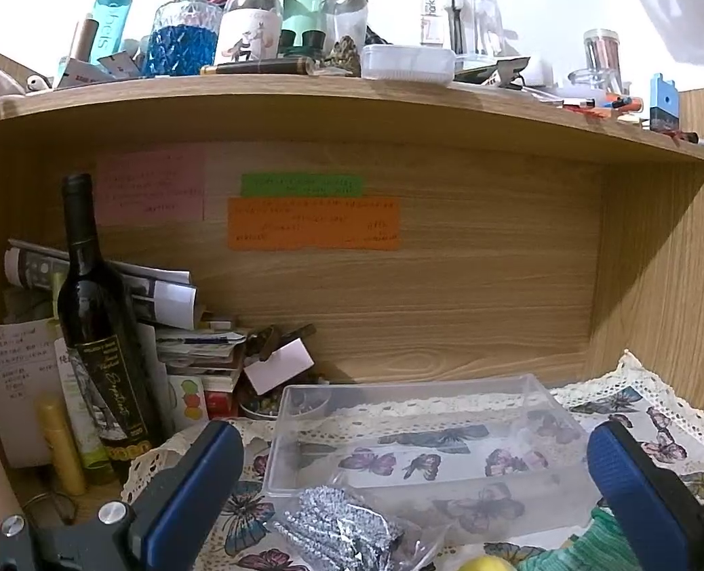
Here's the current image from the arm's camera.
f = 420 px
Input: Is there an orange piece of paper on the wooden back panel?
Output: Yes, an orange piece of paper is on the wooden panel.
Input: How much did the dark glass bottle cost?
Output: Can't tell from the photo.
Input: How far away does pixel (513,49) sit from the point where this was shot? In metres, please.
Output: 0.502
Input: Distance of pixel (598,177) from the lens? In metres, please.
Output: 0.532
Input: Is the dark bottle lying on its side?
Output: No, the dark bottle is standing up.
Input: distance from camera to the wooden shelf at pixel (308,101)? In metres, please.
Output: 0.281
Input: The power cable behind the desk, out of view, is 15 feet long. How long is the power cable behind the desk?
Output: The power cable behind the desk is 15 feet long.
